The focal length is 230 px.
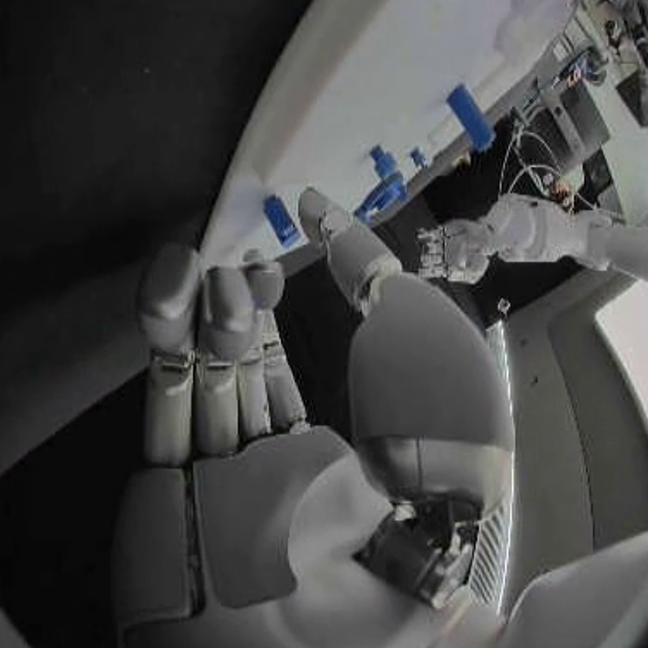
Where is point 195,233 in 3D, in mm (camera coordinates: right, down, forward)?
(-71, -39, 111)

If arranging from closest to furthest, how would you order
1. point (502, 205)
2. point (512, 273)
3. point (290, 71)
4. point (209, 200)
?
point (290, 71)
point (209, 200)
point (502, 205)
point (512, 273)

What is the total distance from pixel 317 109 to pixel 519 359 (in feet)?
9.862

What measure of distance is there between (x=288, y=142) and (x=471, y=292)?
3533 millimetres

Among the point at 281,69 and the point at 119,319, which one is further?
the point at 119,319

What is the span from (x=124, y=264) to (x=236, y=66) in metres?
0.088

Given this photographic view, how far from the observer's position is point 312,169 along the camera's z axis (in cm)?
9.7

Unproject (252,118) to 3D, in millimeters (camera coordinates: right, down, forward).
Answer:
(-27, -62, 70)

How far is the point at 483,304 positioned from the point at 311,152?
11.913 ft

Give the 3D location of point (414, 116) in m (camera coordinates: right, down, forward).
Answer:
(0.057, -0.100, 0.113)

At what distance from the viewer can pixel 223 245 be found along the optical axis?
13.0 cm

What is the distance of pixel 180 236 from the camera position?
0.103 m

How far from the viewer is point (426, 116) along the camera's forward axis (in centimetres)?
12.5

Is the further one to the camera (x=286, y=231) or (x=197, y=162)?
(x=286, y=231)

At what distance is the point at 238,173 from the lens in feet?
0.281

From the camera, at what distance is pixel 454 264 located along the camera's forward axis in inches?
15.55

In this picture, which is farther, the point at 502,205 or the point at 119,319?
the point at 502,205

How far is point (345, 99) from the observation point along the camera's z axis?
0.065 metres

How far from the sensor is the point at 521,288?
2524 millimetres

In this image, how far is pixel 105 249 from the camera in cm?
6.8

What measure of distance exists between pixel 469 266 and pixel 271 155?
42.7cm

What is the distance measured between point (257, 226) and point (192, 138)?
7.8 centimetres

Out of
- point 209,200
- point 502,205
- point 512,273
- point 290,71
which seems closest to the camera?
point 290,71
